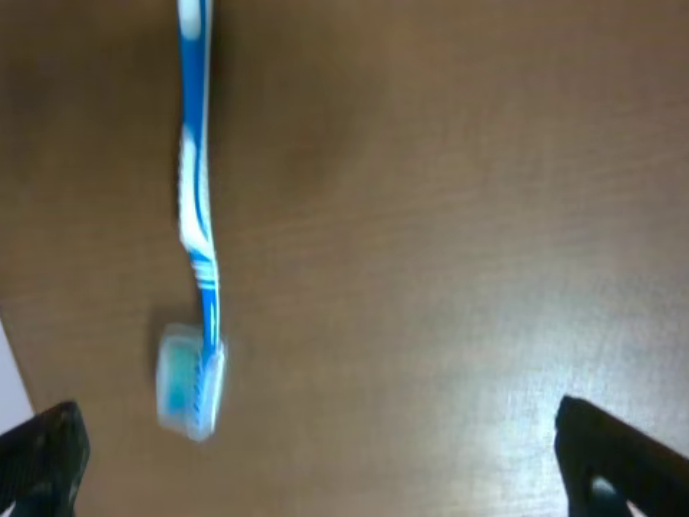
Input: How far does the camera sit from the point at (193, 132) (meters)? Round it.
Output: 0.15 meters
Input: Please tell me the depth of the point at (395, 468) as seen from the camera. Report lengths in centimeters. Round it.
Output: 19 centimeters
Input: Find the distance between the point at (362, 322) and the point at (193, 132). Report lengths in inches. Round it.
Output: 4 inches
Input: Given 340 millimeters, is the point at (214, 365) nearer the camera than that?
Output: yes
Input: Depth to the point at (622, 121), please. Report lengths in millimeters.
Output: 160 millimeters
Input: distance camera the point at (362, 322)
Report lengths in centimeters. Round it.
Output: 18 centimeters
